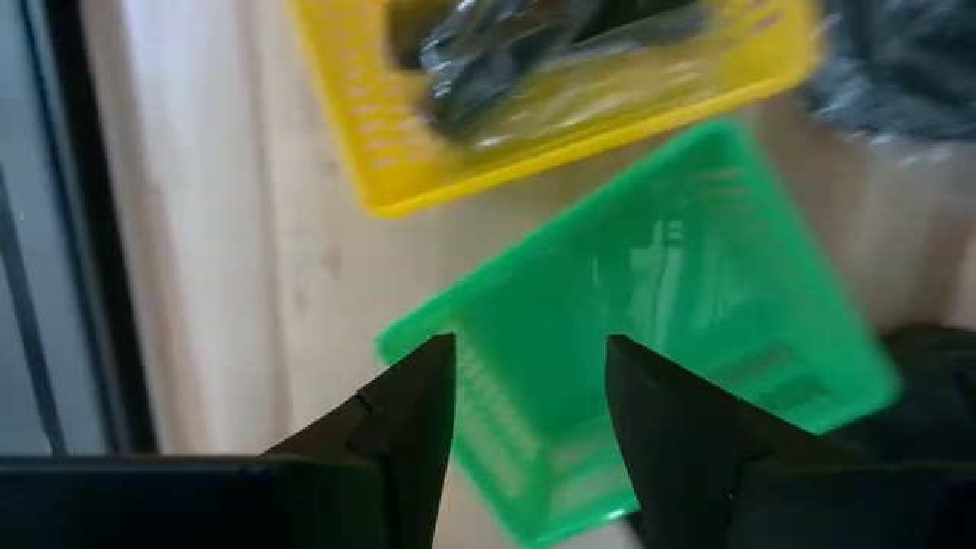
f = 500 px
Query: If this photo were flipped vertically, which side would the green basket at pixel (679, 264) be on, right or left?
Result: right
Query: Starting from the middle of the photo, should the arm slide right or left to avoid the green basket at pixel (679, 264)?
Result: left
